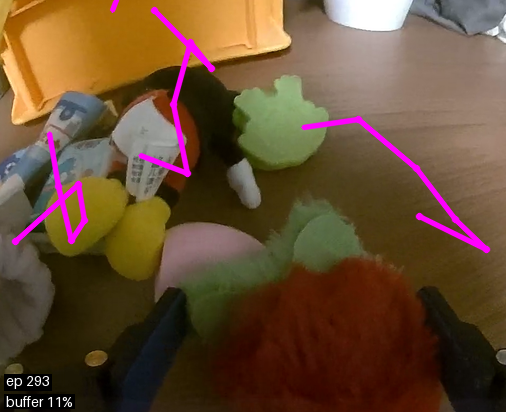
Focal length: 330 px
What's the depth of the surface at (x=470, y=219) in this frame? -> About 6.2 inches
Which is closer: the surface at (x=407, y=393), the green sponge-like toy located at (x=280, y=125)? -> The surface at (x=407, y=393)
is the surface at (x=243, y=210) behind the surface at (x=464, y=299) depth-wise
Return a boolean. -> True
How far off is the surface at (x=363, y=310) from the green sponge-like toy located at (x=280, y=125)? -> About 4.7 inches
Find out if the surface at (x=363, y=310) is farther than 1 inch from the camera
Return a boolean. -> True
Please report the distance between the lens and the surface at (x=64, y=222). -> About 4.4 inches
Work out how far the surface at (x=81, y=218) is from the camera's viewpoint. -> About 4.4 inches
